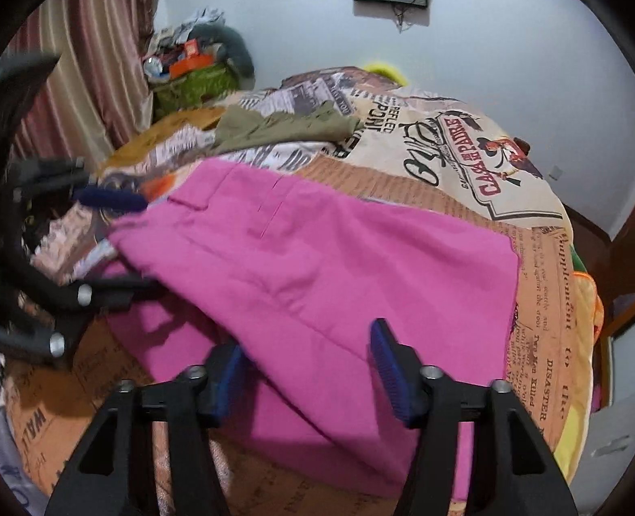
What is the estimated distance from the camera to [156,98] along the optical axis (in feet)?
3.891

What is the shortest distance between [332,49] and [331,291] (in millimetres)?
1576

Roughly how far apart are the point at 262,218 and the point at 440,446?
188mm

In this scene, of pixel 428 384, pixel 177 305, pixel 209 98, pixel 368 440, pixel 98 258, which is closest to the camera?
pixel 428 384

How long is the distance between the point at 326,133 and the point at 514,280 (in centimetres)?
32.0

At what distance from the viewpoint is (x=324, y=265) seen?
183 millimetres

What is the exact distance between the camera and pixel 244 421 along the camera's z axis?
9.7cm

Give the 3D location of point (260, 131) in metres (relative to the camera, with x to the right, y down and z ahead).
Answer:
(-0.109, -0.248, 0.437)

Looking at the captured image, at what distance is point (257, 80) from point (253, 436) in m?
1.915

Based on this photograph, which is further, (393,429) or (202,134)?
(202,134)

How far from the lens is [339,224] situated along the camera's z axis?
20.8 centimetres

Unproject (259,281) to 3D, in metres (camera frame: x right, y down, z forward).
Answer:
(-0.036, 0.014, 0.153)

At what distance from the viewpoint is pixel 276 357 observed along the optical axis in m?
0.107

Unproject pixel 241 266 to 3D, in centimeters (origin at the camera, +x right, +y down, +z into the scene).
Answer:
(-5.0, 0.5, 15.7)

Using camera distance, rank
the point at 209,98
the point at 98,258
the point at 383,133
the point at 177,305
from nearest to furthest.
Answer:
the point at 177,305 → the point at 98,258 → the point at 383,133 → the point at 209,98

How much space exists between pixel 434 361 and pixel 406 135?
453 mm

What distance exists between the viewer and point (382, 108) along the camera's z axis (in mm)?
515

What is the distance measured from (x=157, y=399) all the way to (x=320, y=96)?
0.707m

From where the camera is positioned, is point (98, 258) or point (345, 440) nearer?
point (345, 440)

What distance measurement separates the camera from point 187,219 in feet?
0.606

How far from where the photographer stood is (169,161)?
40.6 centimetres

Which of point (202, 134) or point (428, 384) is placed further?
point (202, 134)

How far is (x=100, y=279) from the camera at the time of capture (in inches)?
3.24
